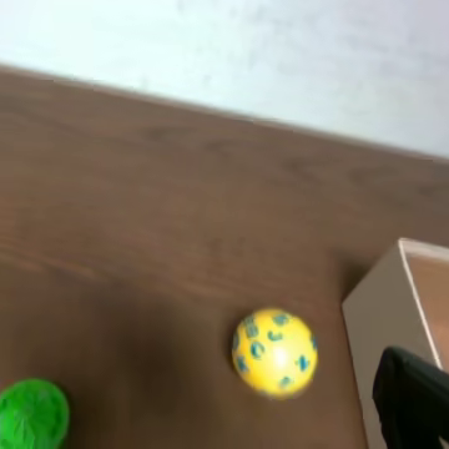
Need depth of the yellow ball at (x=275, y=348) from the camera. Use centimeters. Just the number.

29.4

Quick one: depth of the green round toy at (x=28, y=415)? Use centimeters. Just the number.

26.5

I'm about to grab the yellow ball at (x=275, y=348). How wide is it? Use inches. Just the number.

2.5

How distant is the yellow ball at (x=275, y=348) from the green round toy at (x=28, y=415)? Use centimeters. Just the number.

17.6

